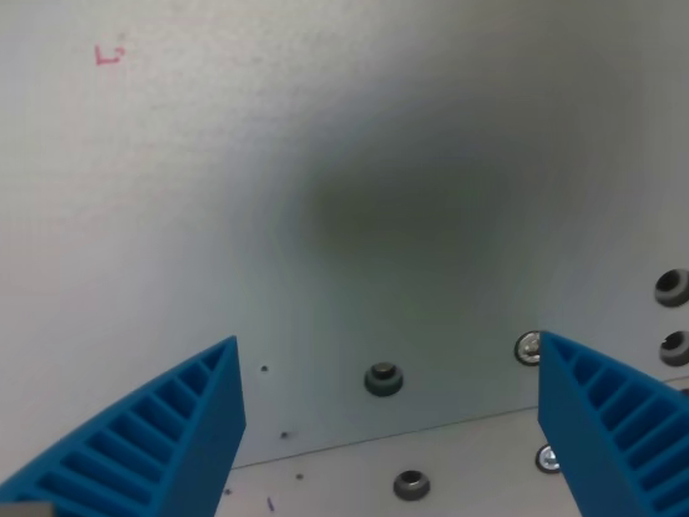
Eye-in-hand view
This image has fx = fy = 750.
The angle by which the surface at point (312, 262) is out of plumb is 90°.
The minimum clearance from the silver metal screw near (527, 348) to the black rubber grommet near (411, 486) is 7.6 centimeters.
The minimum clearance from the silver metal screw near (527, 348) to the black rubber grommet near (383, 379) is 5.3 centimeters.
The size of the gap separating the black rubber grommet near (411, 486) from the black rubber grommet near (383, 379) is 4.3 centimeters.
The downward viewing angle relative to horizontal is 71°.
